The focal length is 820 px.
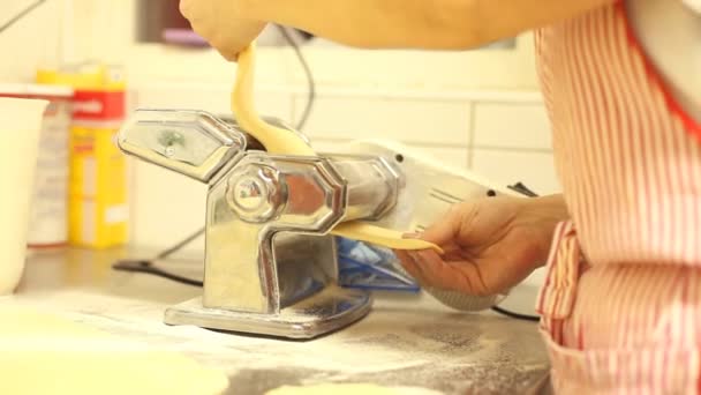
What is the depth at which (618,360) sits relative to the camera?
15.9 inches

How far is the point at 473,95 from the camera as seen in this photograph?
38.3 inches

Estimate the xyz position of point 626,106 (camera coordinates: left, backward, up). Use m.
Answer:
(-0.14, -0.40, 0.04)

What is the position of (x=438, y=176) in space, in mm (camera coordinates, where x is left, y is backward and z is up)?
(-89, -836, 22)

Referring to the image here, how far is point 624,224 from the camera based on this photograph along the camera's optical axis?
401mm

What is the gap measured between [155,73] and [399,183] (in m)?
0.46

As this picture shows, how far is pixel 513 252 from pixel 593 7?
323 millimetres

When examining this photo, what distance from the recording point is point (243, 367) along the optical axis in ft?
1.81

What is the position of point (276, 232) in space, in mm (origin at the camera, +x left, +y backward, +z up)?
(57, -629, -27)

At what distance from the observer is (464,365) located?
23.0 inches

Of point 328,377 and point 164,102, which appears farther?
point 164,102

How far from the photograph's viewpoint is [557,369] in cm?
47

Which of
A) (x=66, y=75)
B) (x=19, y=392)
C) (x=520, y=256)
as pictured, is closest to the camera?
(x=19, y=392)

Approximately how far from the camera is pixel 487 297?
0.72 m

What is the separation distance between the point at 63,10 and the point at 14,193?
0.48 metres

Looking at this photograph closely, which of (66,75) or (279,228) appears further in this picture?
(66,75)

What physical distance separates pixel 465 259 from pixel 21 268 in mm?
405

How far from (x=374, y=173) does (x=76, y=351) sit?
1.06 ft

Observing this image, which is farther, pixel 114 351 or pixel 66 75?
pixel 66 75

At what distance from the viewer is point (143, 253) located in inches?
40.9

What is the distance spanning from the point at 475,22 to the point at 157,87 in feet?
2.52

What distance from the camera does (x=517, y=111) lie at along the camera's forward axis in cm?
96

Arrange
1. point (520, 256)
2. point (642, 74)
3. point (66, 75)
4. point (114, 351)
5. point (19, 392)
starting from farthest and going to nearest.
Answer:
1. point (66, 75)
2. point (520, 256)
3. point (114, 351)
4. point (19, 392)
5. point (642, 74)
